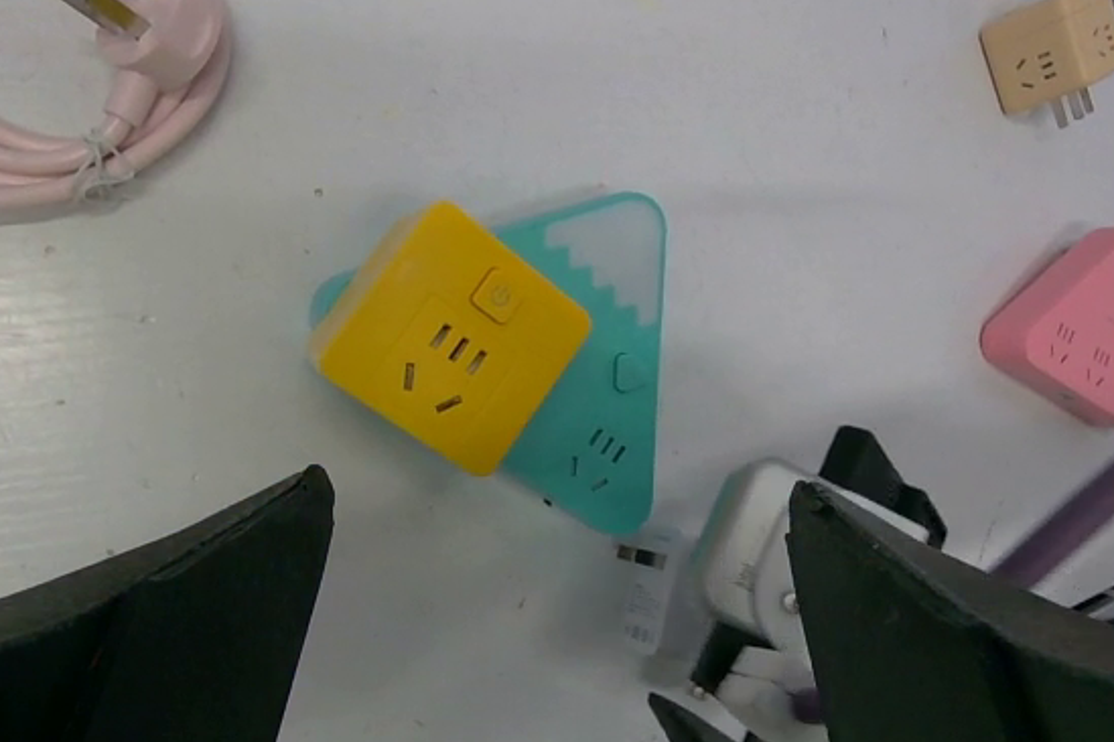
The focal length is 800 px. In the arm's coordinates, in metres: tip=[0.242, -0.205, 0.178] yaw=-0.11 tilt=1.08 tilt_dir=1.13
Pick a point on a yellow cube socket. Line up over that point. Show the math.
Yellow cube socket: pixel (451, 335)
Spot straight below the gripper: (335, 485)
Offset right in the image ~ 0.007 m
Offset up in the image ~ 0.043 m
Image right, in the arm's axes = (cos(yaw), sin(yaw)) = (cos(-0.11), sin(-0.11)) = (0.994, -0.110)
Image up, in the arm's axes = (-sin(yaw), cos(yaw)) = (0.110, 0.994)
Move = offset right * image right + offset up * image up = 0.007 * (0.994, -0.110) + 0.043 * (0.110, 0.994) = (0.012, 0.042) m
Target = tip + move = (0.242, -0.205) + (0.012, 0.042) = (0.254, -0.163) m
Length of the move = sqrt(0.012**2 + 0.042**2) = 0.044 m
Lined up before the move (within 0.02 m)? 0.044 >= 0.02, so no
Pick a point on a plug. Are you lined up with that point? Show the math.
Plug: pixel (644, 595)
Spot straight below the gripper: (335, 485)
Offset right in the image ~ 0.130 m
Offset up in the image ~ -0.045 m
Image right, in the arm's axes = (cos(yaw), sin(yaw)) = (cos(-0.11), sin(-0.11)) = (0.994, -0.110)
Image up, in the arm's axes = (-sin(yaw), cos(yaw)) = (0.110, 0.994)
Move = offset right * image right + offset up * image up = 0.130 * (0.994, -0.110) + (-0.045) * (0.110, 0.994) = (0.124, -0.059) m
Target = tip + move = (0.242, -0.205) + (0.124, -0.059) = (0.366, -0.264) m
Length of the move = sqrt(0.124**2 + (-0.059)**2) = 0.137 m
Lined up (within 0.02 m)? 0.137 >= 0.02, so no
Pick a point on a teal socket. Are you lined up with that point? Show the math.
Teal socket: pixel (603, 386)
Spot straight below the gripper: (335, 485)
Offset right in the image ~ 0.089 m
Offset up in the image ~ 0.040 m
Image right, in the arm's axes = (cos(yaw), sin(yaw)) = (cos(-0.11), sin(-0.11)) = (0.994, -0.110)
Image up, in the arm's axes = (-sin(yaw), cos(yaw)) = (0.110, 0.994)
Move = offset right * image right + offset up * image up = 0.089 * (0.994, -0.110) + 0.040 * (0.110, 0.994) = (0.093, 0.030) m
Target = tip + move = (0.242, -0.205) + (0.093, 0.030) = (0.335, -0.175) m
Length of the move = sqrt(0.093**2 + 0.030**2) = 0.098 m
Lined up (within 0.02 m)? 0.098 >= 0.02, so no
